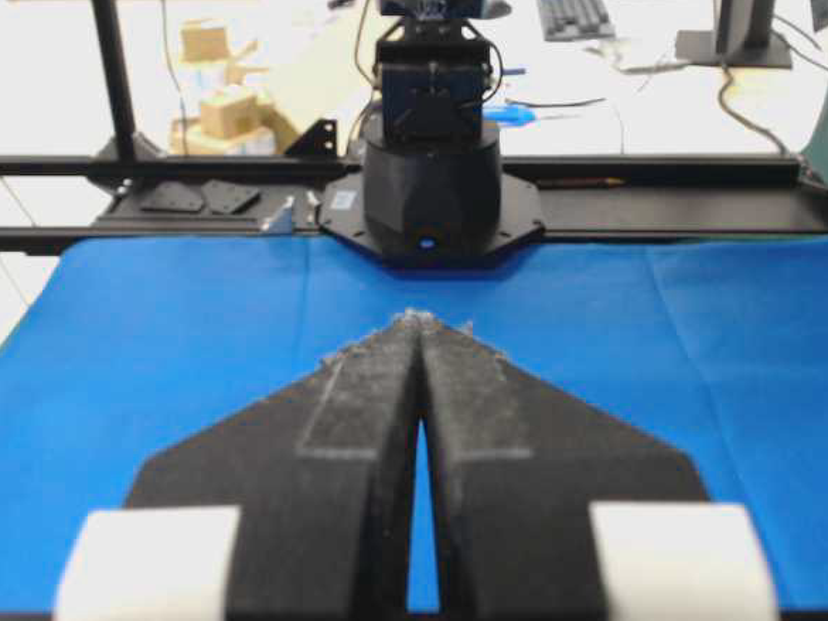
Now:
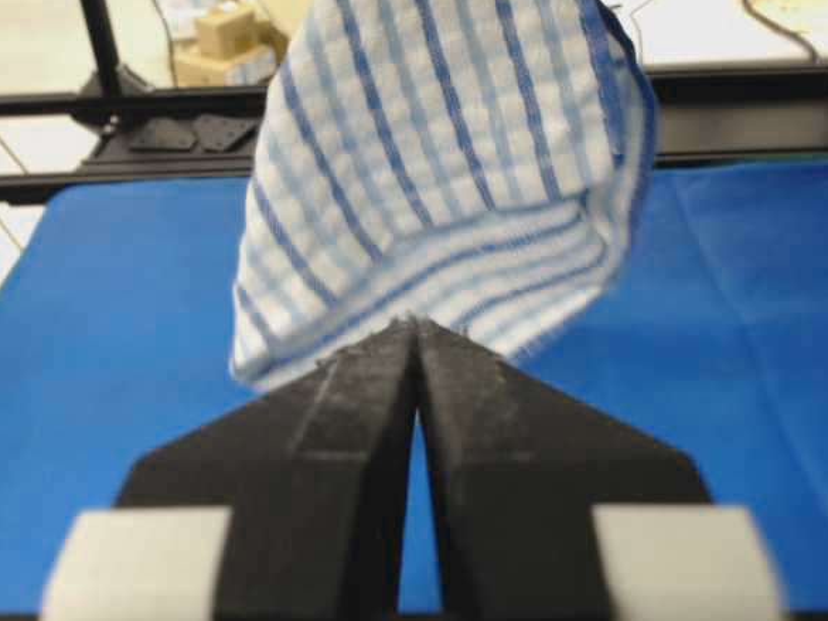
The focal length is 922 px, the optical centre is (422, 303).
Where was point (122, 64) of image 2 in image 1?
[138, 132]
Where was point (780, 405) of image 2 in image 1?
[737, 455]
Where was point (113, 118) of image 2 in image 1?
[127, 180]
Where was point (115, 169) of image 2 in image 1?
[127, 225]
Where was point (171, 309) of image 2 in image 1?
[174, 351]
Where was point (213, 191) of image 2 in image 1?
[219, 247]
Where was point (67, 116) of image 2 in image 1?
[82, 177]
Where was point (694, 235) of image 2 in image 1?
[664, 303]
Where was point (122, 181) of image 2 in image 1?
[133, 236]
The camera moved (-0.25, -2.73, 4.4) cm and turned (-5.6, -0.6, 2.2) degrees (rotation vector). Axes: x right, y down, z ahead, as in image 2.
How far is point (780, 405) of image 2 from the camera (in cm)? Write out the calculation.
In image 1: (737, 455)
Lens distortion: small
Without the rotation = (737, 455) rotated by (5.6, 0.6, -2.2) degrees = (748, 352)
Disparity in y = 352 - 405 = -53 px
Pixels from centre = 352 - 303 = 49 px
Depth = (focal length × move down - pixels from centre × move ahead) / disparity = (922 × (-2.73) - 49 × 4.4) / (-53) = (-2517.06 - 215.6) / (-53) = -2732.66 / (-53) = 51.6 cm
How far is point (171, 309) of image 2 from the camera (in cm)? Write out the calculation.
In image 1: (174, 351)
Lens distortion: small
Without the rotation = (174, 351) rotated by (5.6, 0.6, -2.2) degrees = (185, 270)
Disparity in y = 270 - 309 = -39 px
Pixels from centre = 270 - 303 = -33 px
Depth = (focal length × move down - pixels from centre × move ahead) / disparity = (922 × (-2.73) - (-33) × 4.4) / (-39) = (-2517.06 - (-145.2)) / (-39) = -2371.86 / (-39) = 60.8 cm
